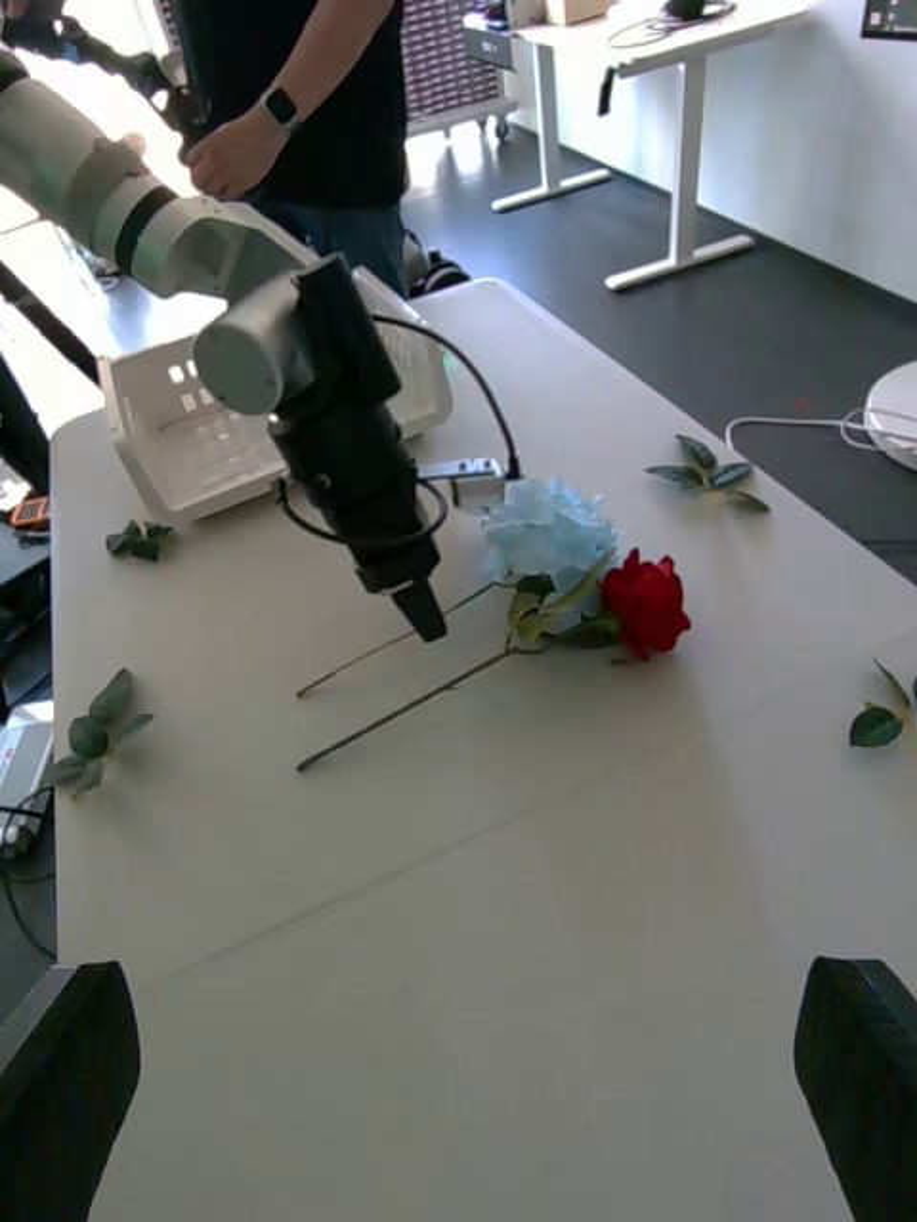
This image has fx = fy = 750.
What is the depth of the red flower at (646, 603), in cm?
59.6
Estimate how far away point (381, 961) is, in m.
0.49
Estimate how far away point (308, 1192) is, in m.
0.41
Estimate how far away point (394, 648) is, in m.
0.68
